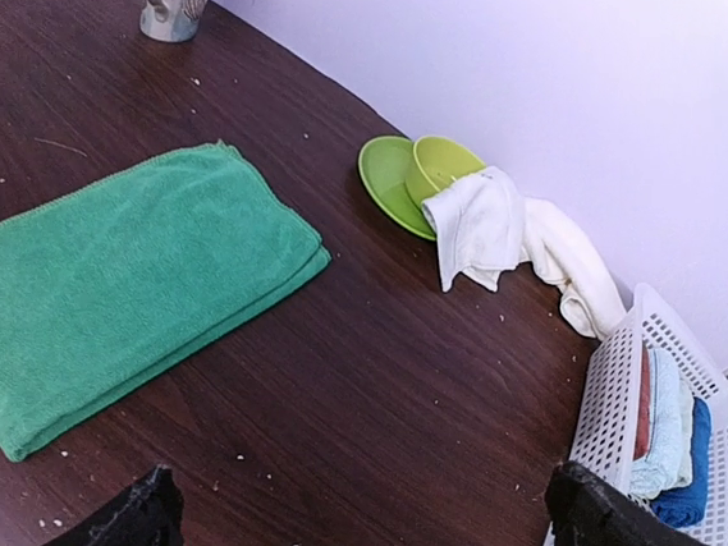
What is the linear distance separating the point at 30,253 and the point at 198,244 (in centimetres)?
12.4

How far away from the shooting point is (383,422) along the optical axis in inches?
12.02

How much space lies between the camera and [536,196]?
0.501 m

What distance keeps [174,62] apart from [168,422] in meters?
0.392

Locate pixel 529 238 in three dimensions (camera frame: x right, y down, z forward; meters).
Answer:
(0.194, -0.040, 0.485)

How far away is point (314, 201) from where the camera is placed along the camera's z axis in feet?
1.305

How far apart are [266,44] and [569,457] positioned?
2.010 feet

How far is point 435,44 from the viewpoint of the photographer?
1.489ft

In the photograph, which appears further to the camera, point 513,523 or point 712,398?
point 712,398

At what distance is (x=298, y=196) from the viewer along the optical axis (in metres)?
0.392

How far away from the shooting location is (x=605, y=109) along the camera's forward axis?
40.2 centimetres

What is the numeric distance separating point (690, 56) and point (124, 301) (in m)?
0.553

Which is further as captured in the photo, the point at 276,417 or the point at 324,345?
the point at 324,345

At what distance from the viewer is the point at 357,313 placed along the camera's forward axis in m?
0.349

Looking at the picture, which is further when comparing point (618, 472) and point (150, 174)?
point (150, 174)

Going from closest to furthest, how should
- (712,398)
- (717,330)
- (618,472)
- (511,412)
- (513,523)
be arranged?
(618,472) → (513,523) → (511,412) → (712,398) → (717,330)

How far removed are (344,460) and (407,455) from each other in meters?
0.050

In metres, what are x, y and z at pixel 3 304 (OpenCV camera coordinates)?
(-0.225, 0.021, 0.205)

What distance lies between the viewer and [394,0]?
0.444 m

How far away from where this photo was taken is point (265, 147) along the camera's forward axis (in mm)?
409

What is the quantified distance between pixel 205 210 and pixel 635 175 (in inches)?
17.77

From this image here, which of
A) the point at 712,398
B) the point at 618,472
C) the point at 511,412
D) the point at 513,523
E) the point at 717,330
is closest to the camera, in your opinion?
the point at 618,472

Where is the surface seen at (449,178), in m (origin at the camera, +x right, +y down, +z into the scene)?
(0.097, -0.106, 0.475)
